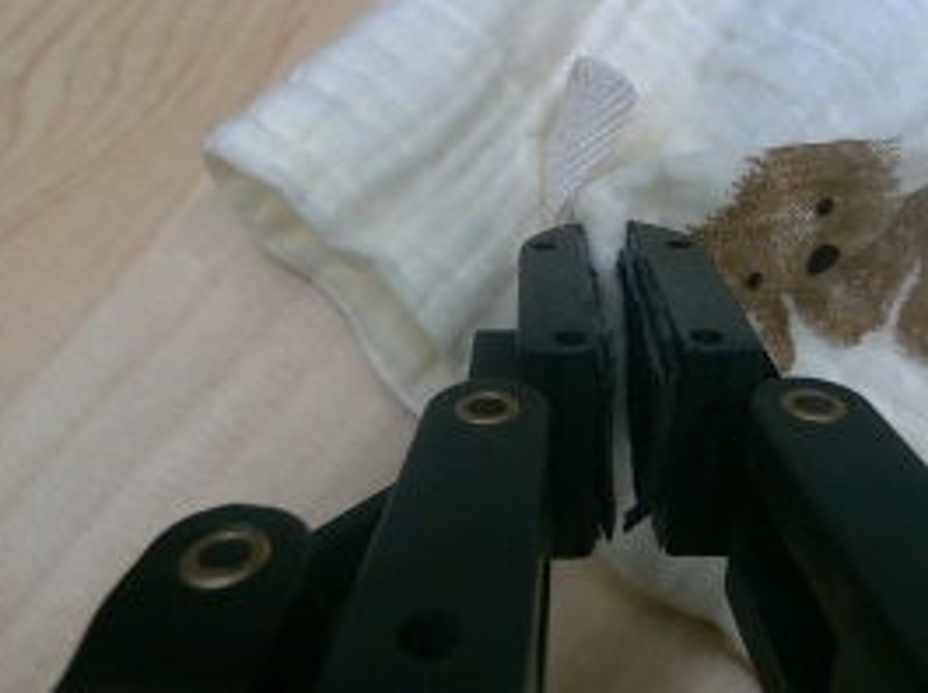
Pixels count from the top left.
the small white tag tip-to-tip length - 2.4 cm
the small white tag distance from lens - 11.7 cm
